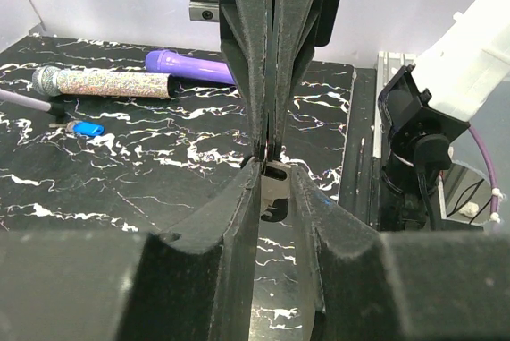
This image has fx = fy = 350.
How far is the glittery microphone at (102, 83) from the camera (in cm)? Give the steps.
Physical size ~ 4.3 cm
Opposite edges: (102, 95), (103, 70)
Size in the image = sqrt((103 - 102)**2 + (95 - 70)**2) = 25 px
Distance = focal length * physical size / size in the image = 350 * 4.3 / 25 = 60.2 cm
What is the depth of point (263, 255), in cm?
38.1
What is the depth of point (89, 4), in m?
0.712
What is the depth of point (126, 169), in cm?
47.3
